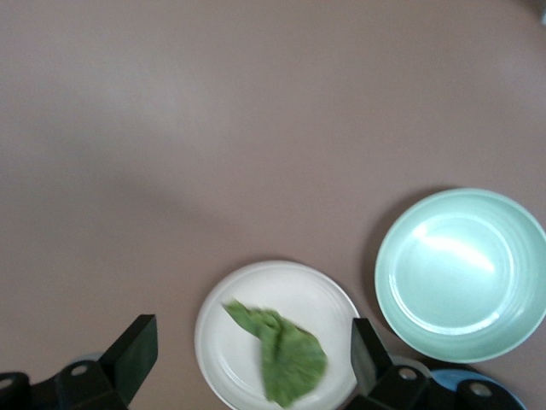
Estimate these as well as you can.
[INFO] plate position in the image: (229,341)
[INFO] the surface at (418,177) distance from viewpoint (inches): 15.3
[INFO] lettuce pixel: (285,355)
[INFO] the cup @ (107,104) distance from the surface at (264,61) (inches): Can't see any cup.
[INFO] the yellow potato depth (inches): Not in the image.
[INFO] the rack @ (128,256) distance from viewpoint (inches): Rack not visible.
